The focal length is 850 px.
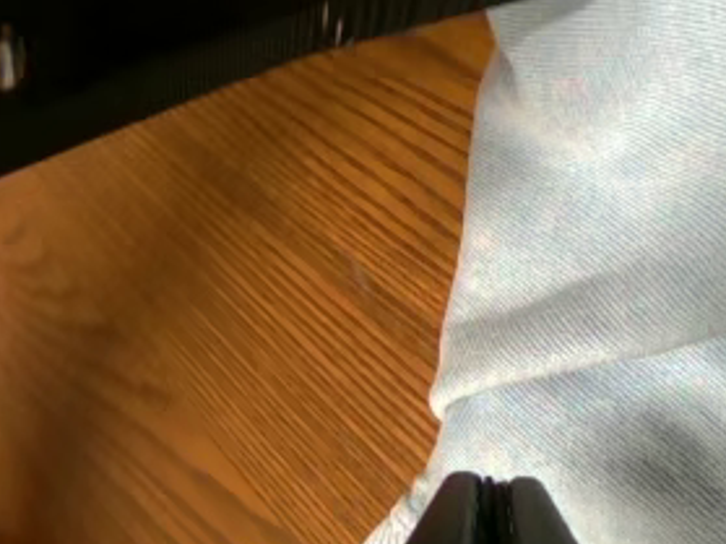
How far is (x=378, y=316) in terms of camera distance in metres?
0.214

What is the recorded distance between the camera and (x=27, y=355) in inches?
16.46

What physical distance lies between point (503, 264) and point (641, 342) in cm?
2.6

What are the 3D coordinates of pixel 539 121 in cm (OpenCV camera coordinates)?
(2.8, -2.3, 12.8)

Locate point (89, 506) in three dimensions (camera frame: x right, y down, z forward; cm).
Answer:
(-11.2, 9.7, 38.1)

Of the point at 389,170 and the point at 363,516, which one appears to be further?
the point at 363,516

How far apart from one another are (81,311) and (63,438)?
67 mm

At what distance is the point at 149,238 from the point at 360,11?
8.81 inches

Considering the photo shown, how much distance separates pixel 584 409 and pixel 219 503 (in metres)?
0.186

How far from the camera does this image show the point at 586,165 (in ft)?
0.404

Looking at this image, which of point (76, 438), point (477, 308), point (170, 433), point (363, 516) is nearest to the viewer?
point (477, 308)

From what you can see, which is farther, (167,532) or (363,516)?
(167,532)

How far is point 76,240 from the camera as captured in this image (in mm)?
359

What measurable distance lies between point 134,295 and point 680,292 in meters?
0.240

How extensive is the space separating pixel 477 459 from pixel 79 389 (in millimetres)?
266

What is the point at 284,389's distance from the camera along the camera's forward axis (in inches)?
9.91

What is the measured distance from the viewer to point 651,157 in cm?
11.4

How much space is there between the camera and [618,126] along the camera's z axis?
116 mm

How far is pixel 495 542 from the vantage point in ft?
0.286

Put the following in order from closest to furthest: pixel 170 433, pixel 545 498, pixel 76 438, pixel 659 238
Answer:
pixel 545 498 < pixel 659 238 < pixel 170 433 < pixel 76 438

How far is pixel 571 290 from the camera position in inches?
5.08

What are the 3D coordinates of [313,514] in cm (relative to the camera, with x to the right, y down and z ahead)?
(-1.3, 6.8, 24.9)

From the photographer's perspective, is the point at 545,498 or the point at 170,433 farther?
the point at 170,433
